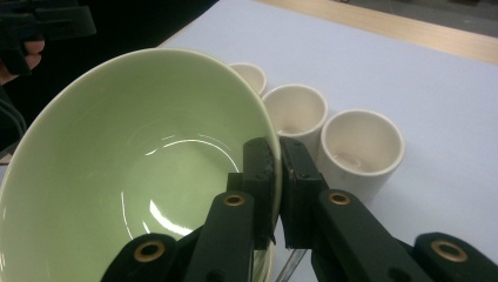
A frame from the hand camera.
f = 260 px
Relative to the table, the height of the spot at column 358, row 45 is 0.0 cm.
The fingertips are 14.7 cm off the table.
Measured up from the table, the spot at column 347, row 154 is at 1.7 cm.
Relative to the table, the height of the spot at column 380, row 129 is 6.1 cm.
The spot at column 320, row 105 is 6.5 cm above the table.
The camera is 24.4 cm above the table.
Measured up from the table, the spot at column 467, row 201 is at 0.0 cm.
